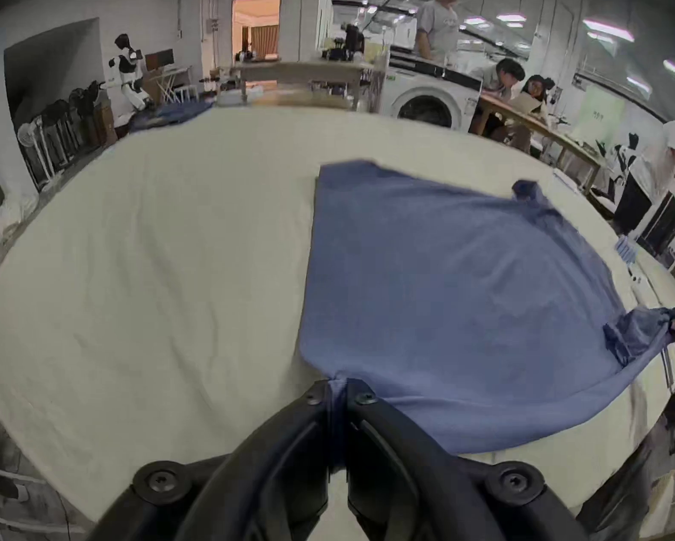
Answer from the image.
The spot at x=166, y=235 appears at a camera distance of 27.5 centimeters.
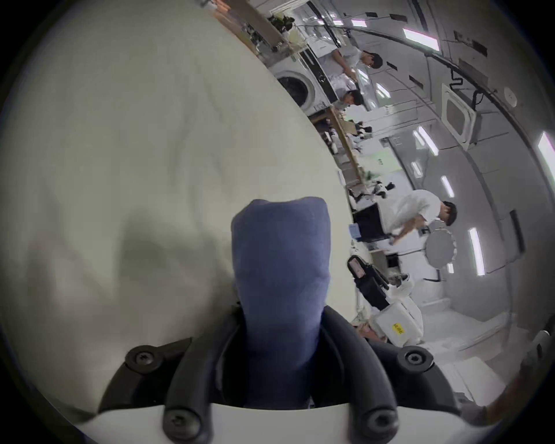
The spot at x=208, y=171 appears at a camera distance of 19.0 centimeters.
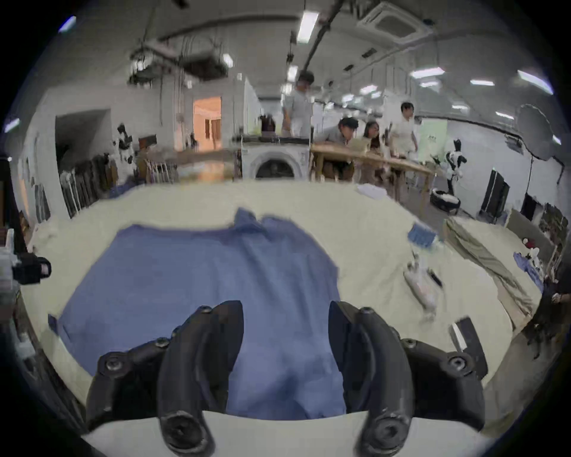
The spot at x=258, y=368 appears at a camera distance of 17.7 centimeters.
